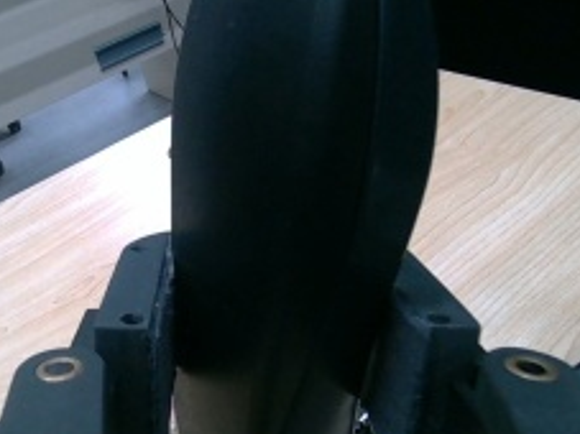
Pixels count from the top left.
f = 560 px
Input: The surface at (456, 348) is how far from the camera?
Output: Approx. 7.7 centimeters
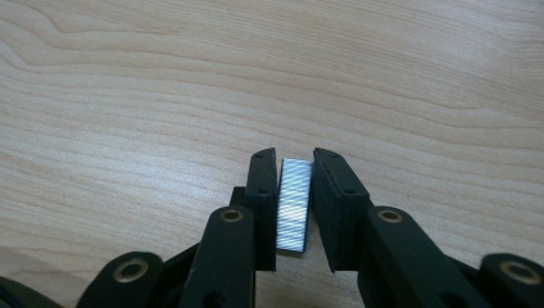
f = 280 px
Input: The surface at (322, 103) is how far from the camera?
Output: Approx. 13.3 centimeters
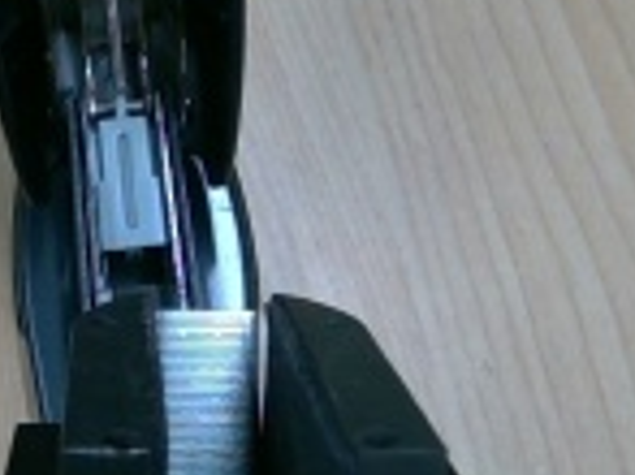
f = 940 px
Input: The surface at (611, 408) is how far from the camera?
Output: Approx. 21.4 centimeters
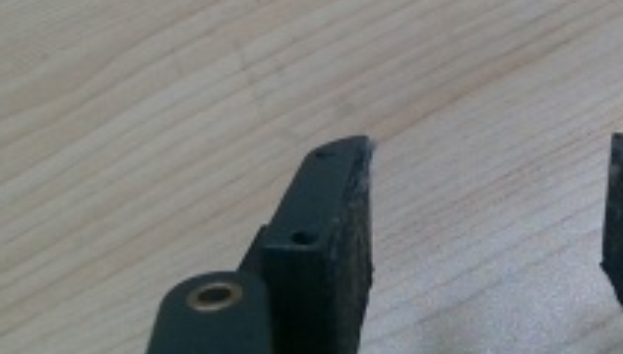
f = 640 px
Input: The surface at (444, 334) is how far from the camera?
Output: Approx. 13.9 centimeters
